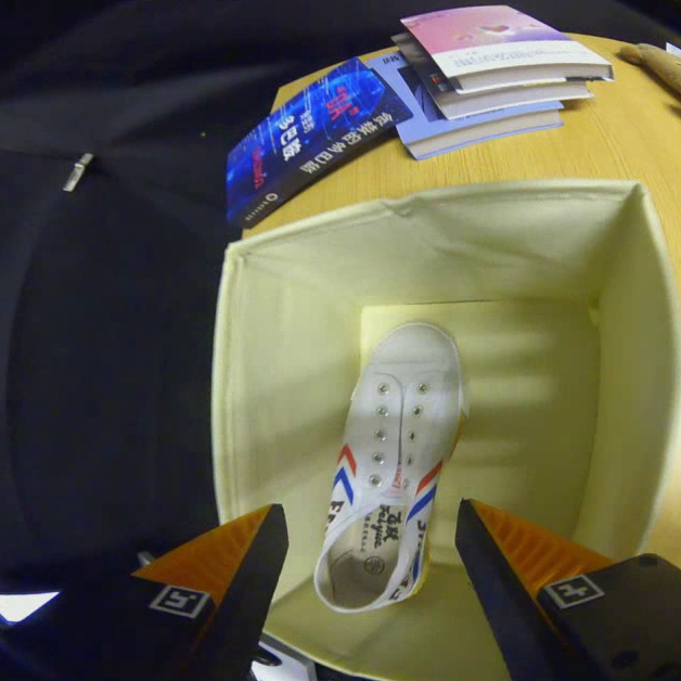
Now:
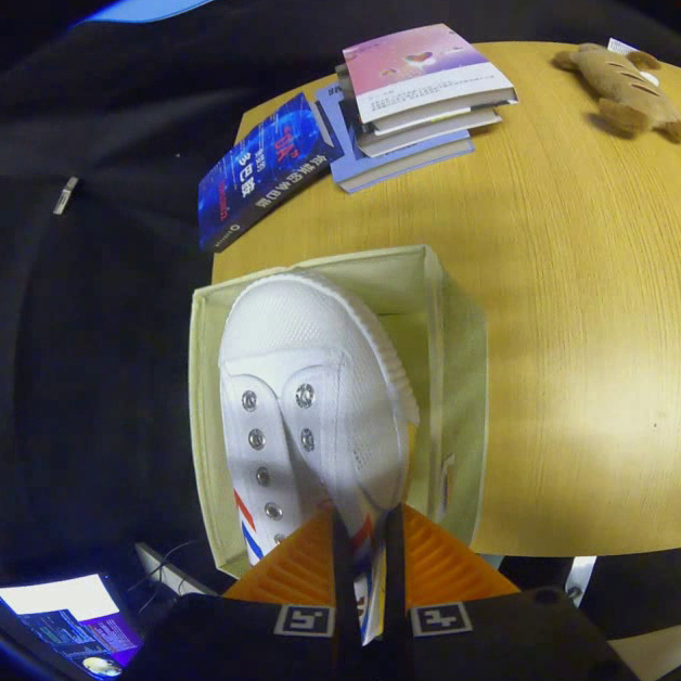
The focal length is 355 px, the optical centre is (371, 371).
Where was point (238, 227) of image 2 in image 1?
[275, 196]
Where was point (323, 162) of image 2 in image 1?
[388, 121]
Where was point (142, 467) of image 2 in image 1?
[148, 474]
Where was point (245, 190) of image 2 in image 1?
[288, 153]
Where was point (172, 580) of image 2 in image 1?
hidden
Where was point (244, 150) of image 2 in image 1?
[286, 114]
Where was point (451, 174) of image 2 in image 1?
[540, 146]
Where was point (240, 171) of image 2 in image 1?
[281, 135]
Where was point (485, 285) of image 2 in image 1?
hidden
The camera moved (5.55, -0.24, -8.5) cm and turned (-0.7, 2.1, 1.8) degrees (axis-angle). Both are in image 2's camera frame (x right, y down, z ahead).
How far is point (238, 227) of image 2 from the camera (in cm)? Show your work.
In image 1: (275, 196)
Lens distortion: too large to triangulate
Depth ≈ 43.8 cm
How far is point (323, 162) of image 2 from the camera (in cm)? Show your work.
In image 1: (388, 121)
Lens distortion: too large to triangulate
Depth ≈ 35.1 cm
